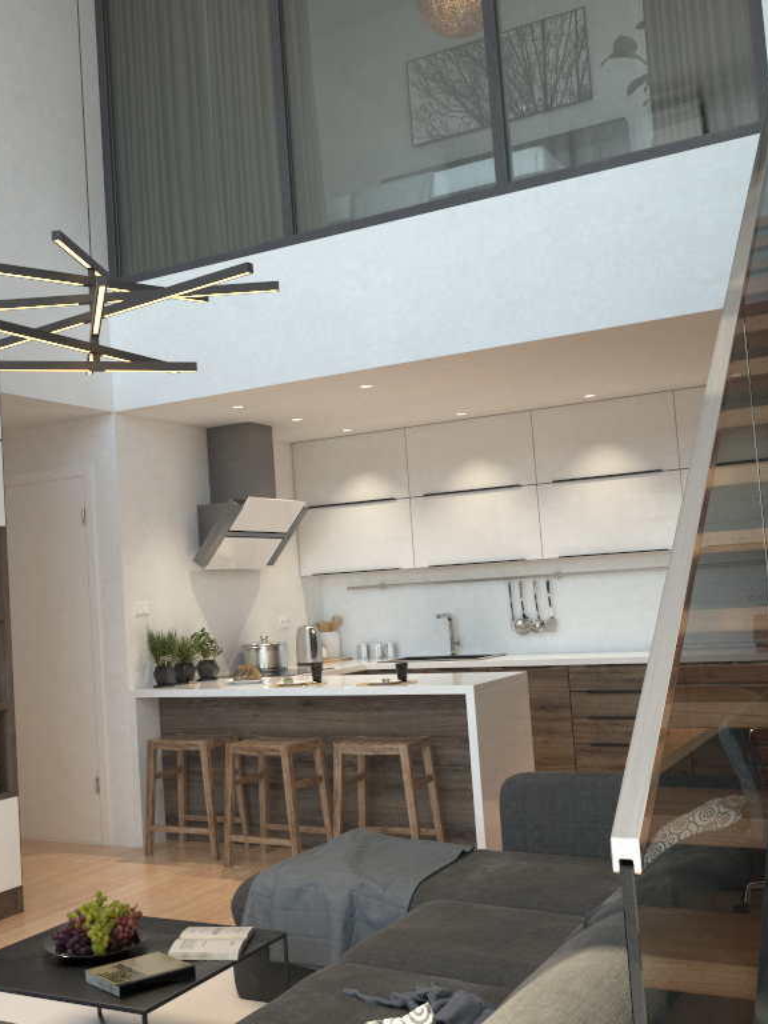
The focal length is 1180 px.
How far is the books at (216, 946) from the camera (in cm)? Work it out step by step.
Endpoints: (172, 943), (247, 943)
Actual size ≈ 20.8 cm
Size in pixels = 247 - 172 = 75 px
Distance = focal length × actual size / size in pixels = 1180 × 20.8 / 75 = 327.3 cm
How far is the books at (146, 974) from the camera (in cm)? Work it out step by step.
Endpoints: (90, 985), (183, 961)
Actual size ≈ 24.6 cm
Size in pixels = √((183 - 90)² + (985 - 961)²) = 96 px
Distance = focal length × actual size / size in pixels = 1180 × 24.6 / 96 = 302.4 cm
